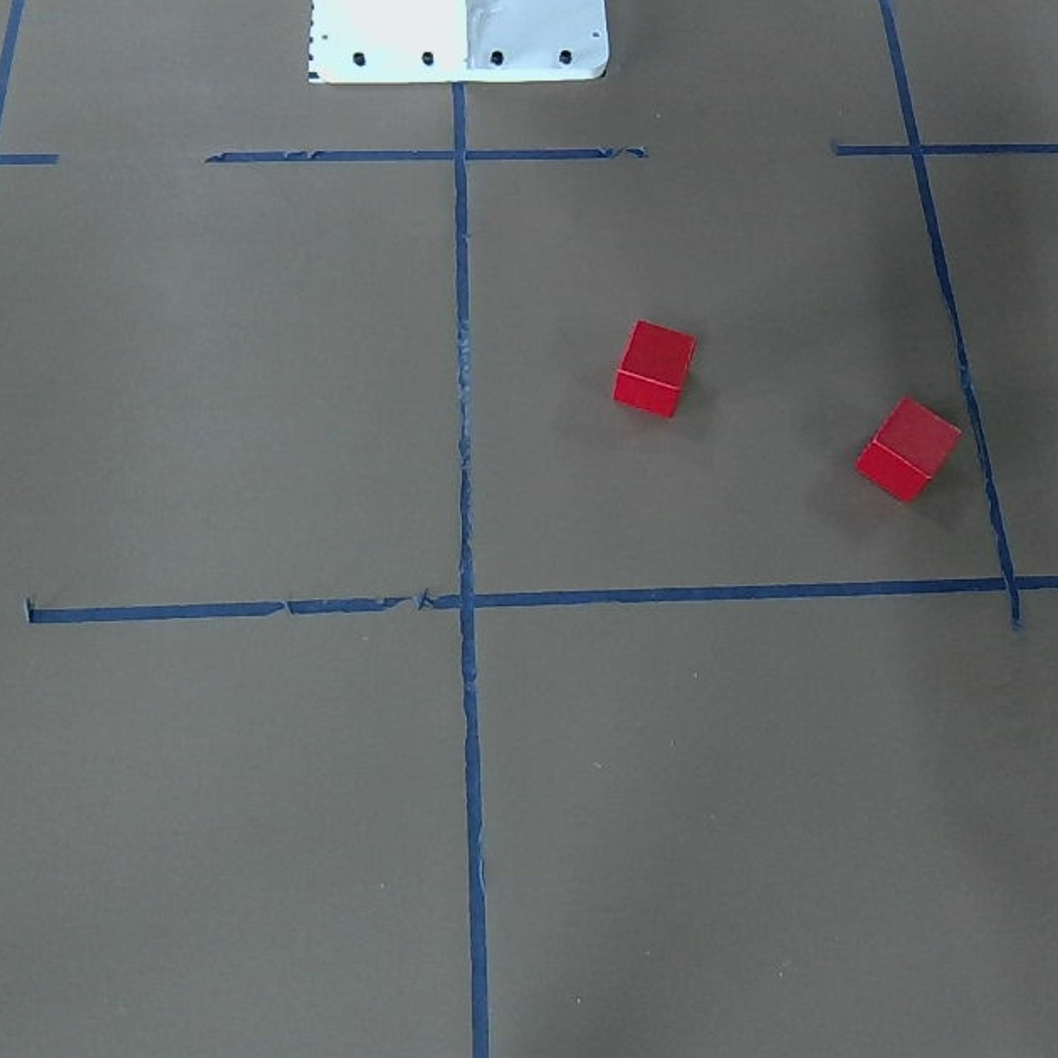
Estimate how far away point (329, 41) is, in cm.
102.4
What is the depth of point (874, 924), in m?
0.757
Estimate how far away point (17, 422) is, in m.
0.878
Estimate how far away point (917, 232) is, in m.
0.983
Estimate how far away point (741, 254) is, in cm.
96.9
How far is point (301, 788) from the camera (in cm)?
77.9
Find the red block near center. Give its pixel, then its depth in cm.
(654, 370), 86.2 cm
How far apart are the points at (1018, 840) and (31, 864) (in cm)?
65.4
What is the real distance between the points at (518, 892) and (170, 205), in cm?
61.2
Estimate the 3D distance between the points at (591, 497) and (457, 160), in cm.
32.9
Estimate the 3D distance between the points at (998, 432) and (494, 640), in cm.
43.0
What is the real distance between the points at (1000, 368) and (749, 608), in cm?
29.8
